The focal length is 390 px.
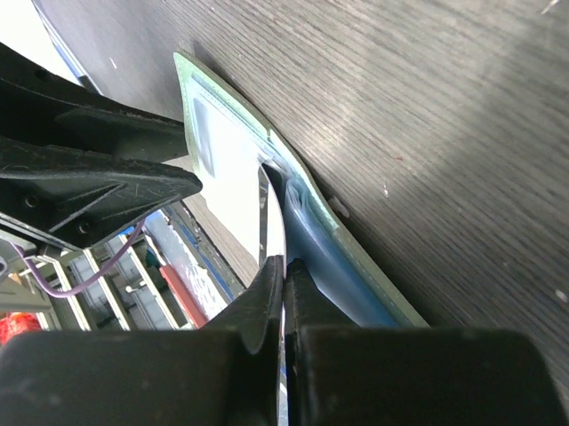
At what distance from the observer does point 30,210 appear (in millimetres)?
187

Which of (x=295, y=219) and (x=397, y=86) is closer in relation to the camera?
(x=397, y=86)

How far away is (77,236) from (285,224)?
0.422 ft

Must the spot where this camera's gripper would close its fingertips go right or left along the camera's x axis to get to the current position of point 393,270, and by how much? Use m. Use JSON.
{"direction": "right", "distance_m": 0.033}

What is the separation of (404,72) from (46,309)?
125.7 centimetres

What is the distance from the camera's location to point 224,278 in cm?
37.5

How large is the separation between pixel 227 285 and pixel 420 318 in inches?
11.60

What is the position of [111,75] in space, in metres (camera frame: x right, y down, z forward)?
(-0.158, -0.126, 0.355)

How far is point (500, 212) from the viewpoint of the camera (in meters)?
0.074

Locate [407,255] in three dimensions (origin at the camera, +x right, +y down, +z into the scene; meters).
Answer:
(0.034, 0.012, 0.106)

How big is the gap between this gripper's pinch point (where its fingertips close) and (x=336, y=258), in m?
0.033

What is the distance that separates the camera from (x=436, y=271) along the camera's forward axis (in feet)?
0.324

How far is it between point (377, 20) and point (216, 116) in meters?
0.098

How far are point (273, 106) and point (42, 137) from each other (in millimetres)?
141

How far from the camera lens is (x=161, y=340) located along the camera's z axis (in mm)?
33

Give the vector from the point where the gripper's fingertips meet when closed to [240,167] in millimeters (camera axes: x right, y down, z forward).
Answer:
(-19, -40, 20)

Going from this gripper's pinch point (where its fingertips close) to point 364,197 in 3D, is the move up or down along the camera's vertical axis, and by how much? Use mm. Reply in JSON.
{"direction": "up", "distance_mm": 24}

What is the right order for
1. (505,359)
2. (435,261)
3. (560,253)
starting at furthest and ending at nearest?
(435,261) → (560,253) → (505,359)

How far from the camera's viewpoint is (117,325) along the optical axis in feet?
13.042

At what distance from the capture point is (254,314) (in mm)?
87

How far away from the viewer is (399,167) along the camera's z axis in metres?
0.092

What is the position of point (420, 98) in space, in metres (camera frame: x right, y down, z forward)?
(0.027, -0.023, 0.077)

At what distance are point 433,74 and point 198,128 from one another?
0.434ft

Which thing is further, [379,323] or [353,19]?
[379,323]

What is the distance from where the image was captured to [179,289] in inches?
32.15

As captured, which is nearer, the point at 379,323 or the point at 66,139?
the point at 379,323

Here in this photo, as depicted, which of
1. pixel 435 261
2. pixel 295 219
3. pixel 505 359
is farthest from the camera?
pixel 295 219
